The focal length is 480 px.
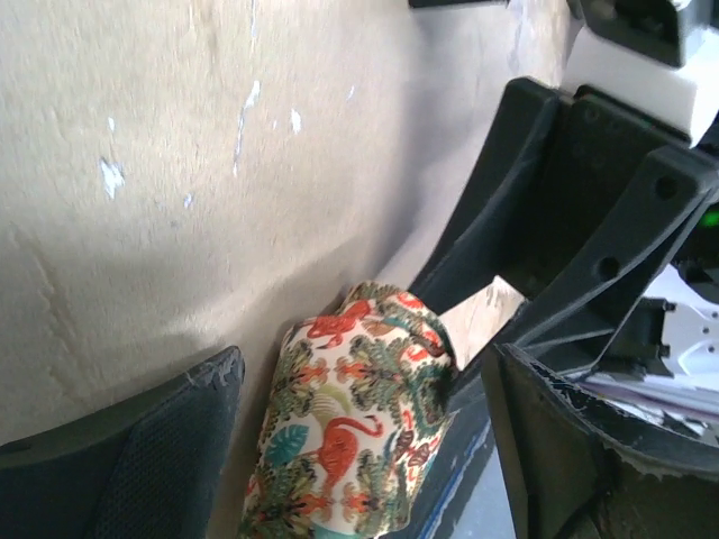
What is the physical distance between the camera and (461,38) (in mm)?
285

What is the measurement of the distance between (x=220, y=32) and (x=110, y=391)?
0.10 meters

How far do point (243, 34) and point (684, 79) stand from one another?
145 millimetres

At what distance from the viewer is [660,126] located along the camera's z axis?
0.17m

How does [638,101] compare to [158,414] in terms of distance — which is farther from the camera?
[638,101]

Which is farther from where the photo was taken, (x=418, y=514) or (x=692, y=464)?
(x=418, y=514)

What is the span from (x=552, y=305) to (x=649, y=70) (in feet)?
0.30

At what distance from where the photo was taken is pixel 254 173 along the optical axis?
16.2 centimetres

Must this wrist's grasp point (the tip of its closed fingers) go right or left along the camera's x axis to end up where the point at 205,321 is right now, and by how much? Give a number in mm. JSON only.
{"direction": "left", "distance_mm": 52}

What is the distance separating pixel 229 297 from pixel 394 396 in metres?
0.06

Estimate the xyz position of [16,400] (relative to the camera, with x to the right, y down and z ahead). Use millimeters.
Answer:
(-76, 29, 112)

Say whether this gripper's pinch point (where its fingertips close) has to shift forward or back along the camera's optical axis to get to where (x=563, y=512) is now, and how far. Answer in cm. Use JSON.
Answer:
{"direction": "back", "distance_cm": 5.8}

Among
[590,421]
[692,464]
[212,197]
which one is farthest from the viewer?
[212,197]

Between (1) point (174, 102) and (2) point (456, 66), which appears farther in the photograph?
(2) point (456, 66)

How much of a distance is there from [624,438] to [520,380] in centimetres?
4.3

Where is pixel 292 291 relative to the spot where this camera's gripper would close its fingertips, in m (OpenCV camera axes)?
(-0.029, -0.018, 0.039)

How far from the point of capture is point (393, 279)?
0.26 meters

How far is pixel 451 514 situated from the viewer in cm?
38.8

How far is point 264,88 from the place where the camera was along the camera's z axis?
6.27 inches

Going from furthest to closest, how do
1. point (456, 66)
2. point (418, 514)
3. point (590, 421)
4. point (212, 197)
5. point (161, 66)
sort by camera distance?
point (418, 514) → point (456, 66) → point (212, 197) → point (161, 66) → point (590, 421)

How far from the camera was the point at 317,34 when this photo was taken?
177 mm

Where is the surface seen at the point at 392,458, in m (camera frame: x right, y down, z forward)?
(0.011, 0.060, 0.152)

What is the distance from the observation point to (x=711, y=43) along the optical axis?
148mm

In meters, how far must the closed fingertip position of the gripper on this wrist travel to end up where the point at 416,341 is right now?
0.03

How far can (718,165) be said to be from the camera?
0.488 feet

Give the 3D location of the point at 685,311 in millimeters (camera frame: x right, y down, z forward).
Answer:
(321, 41, 447)
